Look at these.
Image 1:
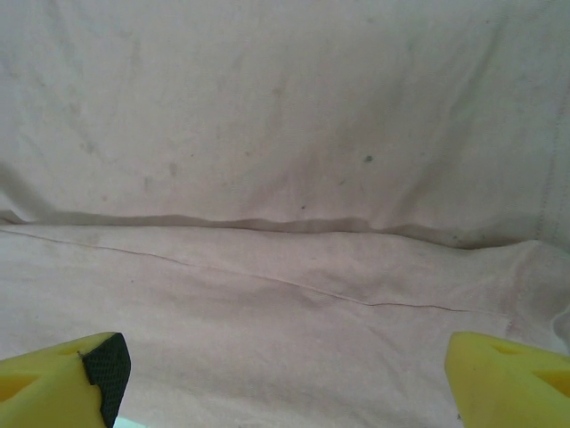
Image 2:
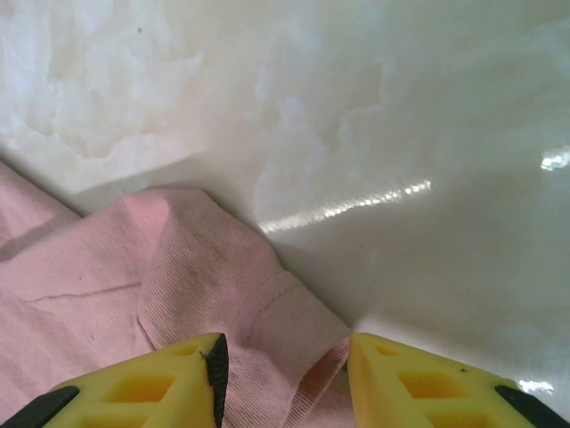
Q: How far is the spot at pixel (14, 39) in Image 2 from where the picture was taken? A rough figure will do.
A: 14 cm
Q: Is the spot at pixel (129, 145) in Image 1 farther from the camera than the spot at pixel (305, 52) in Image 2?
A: yes
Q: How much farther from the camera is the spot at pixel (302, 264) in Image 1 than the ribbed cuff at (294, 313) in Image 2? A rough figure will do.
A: 9 cm
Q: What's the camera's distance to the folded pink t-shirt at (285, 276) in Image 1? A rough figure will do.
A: 19 cm
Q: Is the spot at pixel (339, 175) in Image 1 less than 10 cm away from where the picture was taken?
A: no
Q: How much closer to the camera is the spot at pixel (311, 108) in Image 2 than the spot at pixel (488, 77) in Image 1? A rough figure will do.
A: 7 cm
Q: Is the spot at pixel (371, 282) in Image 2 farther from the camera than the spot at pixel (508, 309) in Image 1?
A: no
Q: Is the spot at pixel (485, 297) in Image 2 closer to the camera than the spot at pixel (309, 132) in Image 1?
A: yes
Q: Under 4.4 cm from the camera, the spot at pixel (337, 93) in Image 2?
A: no
